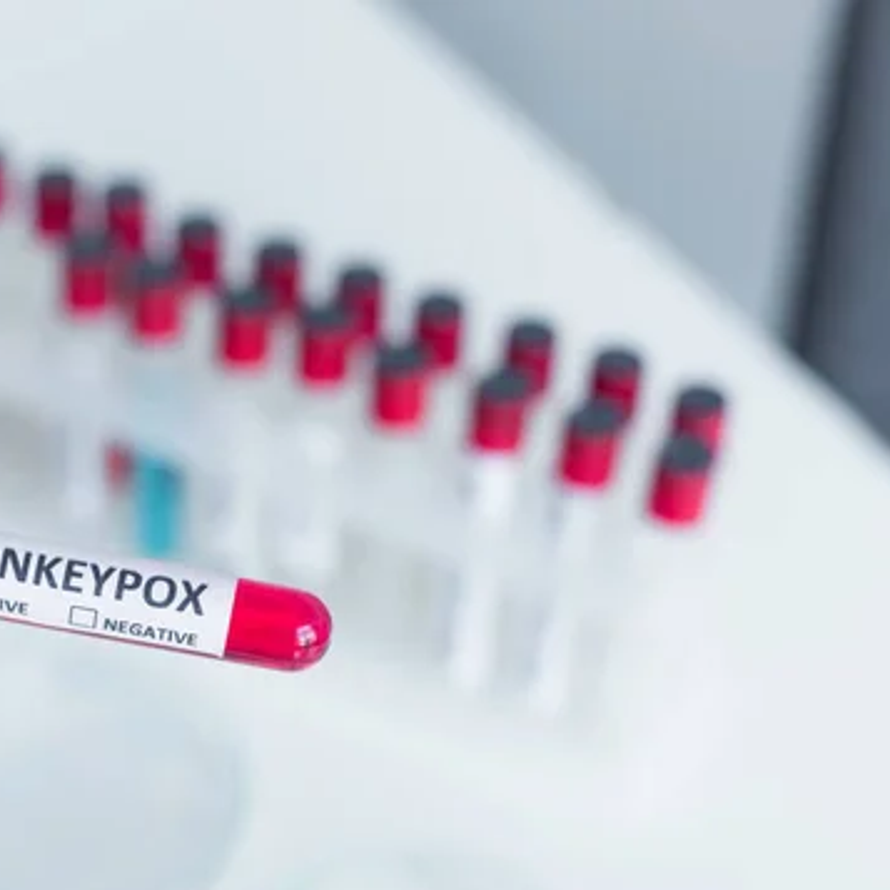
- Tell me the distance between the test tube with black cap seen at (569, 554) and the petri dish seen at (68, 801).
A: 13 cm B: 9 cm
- A
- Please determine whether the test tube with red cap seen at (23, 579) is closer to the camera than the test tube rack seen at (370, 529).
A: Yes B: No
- A
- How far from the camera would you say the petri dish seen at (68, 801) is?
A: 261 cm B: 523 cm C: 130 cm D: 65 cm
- D
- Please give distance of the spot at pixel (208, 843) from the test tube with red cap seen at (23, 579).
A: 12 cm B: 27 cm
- A
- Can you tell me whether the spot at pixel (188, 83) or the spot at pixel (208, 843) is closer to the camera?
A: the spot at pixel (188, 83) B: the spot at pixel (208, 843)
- B
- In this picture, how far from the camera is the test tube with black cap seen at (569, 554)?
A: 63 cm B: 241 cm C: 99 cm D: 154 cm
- A
